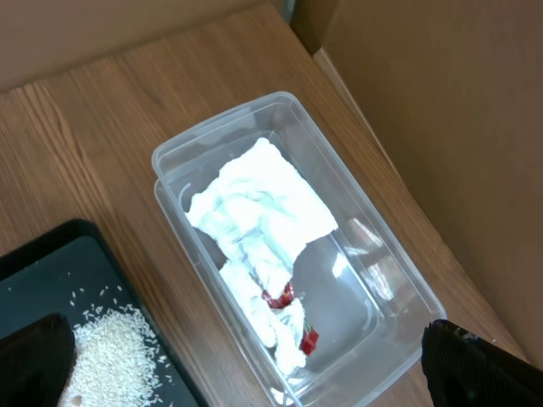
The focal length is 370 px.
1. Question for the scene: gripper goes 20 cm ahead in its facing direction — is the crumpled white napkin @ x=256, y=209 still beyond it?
yes
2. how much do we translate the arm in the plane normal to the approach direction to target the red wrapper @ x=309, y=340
Needs 6.7 cm to the right and 25.5 cm down to point at the red wrapper @ x=309, y=340.
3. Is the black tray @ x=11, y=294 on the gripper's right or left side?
Left, no doubt.
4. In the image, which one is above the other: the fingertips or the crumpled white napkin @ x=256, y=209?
In the image, the crumpled white napkin @ x=256, y=209 is above the fingertips.
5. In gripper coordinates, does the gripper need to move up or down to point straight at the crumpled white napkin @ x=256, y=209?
In gripper coordinates, the vertical direction toward the crumpled white napkin @ x=256, y=209 is down.
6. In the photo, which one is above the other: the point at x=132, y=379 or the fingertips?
In the photo, the fingertips are above the point at x=132, y=379.
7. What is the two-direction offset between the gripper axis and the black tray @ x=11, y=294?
To line the gripper up with the black tray @ x=11, y=294 in its own frame, it should move 25.7 cm to the left and 18.7 cm down.
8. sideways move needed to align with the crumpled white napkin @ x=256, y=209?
Maybe 0.6 cm to the right.
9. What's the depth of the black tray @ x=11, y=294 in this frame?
Around 39.2 cm.
